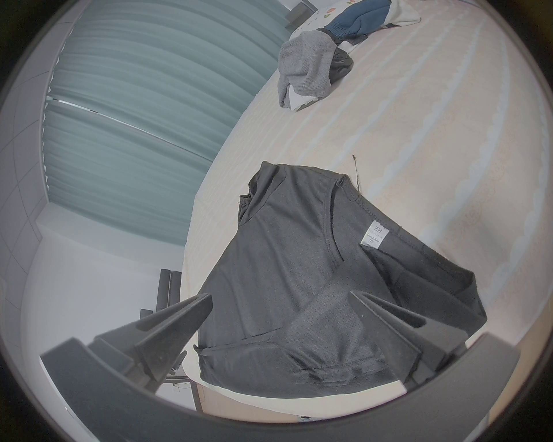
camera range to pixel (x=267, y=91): 703 millimetres
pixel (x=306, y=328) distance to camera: 155 millimetres
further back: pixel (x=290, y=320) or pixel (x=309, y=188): Pixel (x=309, y=188)
